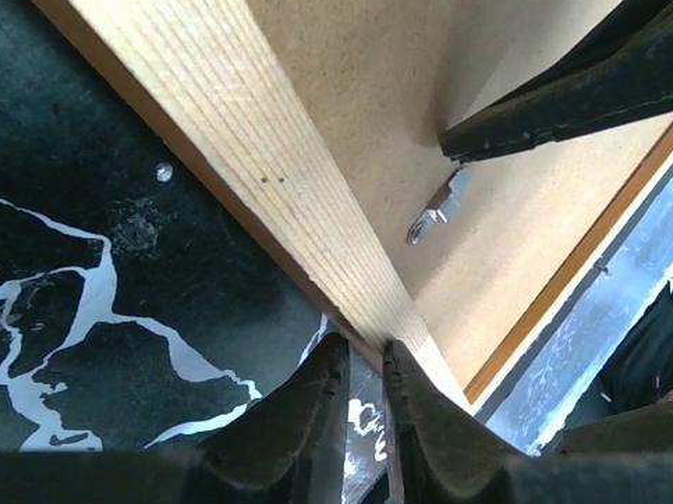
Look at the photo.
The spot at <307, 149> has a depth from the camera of 8.5 cm.
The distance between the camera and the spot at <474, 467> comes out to 7.1 cm.
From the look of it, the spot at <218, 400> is 14.2 cm from the camera.
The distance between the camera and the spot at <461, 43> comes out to 11.6 cm.
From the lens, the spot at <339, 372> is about 12.3 cm away.
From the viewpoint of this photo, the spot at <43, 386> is 10.1 cm away.
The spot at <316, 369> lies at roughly 11.6 cm from the camera.
